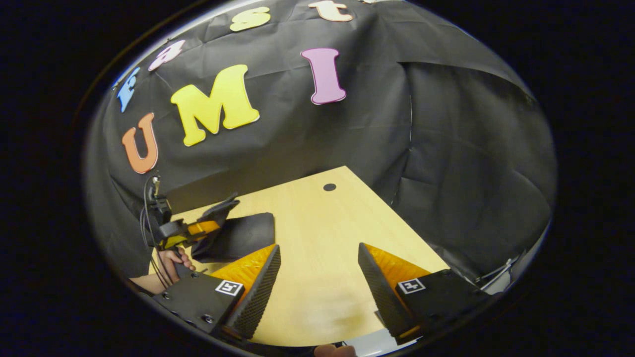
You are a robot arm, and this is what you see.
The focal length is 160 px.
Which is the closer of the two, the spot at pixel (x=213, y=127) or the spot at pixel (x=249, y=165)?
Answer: spot at pixel (x=213, y=127)
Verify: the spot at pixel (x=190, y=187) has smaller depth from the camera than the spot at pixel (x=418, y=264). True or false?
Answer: false
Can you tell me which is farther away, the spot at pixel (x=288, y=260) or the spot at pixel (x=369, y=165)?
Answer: spot at pixel (x=369, y=165)
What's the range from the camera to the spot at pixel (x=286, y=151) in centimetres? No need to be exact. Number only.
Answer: 65
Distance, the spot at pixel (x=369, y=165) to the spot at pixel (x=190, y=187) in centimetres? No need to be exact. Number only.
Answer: 93
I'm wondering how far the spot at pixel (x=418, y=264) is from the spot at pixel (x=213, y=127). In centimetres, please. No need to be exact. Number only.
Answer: 84
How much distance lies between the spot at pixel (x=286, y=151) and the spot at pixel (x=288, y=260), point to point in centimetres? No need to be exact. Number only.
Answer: 48
